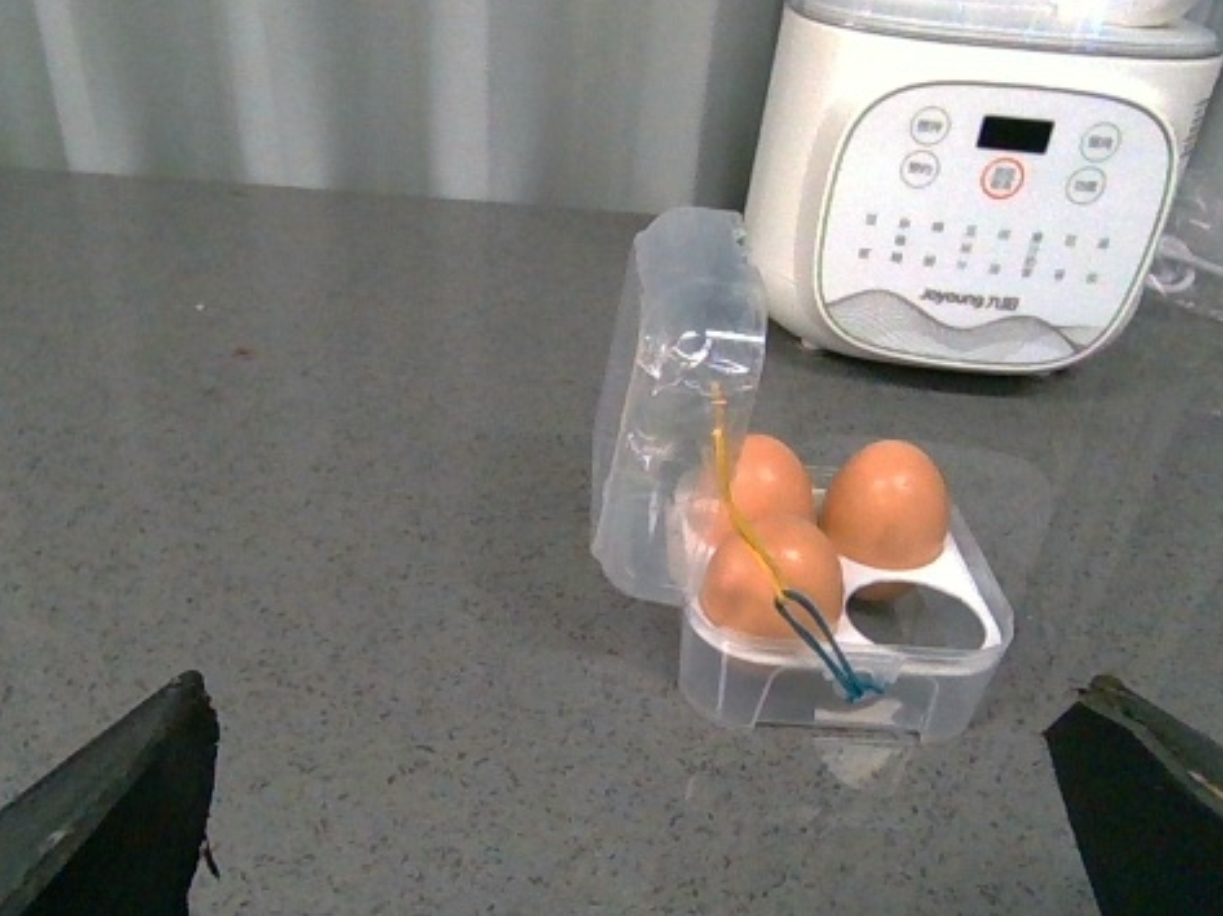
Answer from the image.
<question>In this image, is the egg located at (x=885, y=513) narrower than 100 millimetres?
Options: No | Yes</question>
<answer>Yes</answer>
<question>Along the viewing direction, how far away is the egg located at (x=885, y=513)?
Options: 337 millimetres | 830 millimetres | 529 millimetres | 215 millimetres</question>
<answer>337 millimetres</answer>
